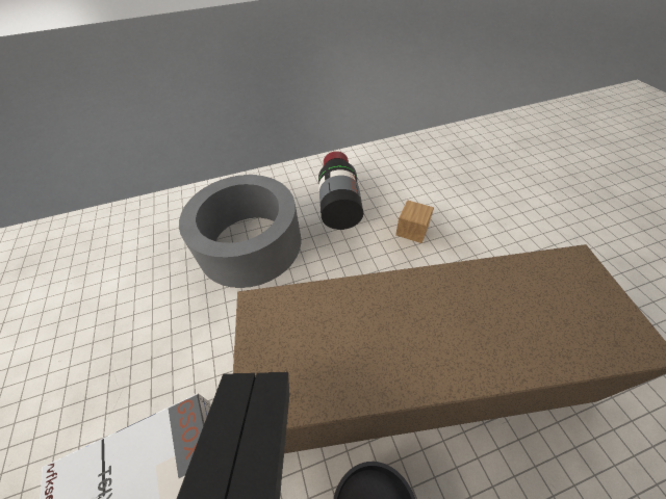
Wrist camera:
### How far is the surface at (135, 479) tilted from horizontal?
0 deg

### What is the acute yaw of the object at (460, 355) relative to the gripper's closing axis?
6 deg

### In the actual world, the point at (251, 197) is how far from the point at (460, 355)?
25 centimetres

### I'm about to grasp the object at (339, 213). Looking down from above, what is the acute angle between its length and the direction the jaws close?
88 deg

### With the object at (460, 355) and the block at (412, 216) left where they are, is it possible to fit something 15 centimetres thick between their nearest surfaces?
no

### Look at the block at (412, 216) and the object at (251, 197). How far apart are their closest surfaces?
10 centimetres

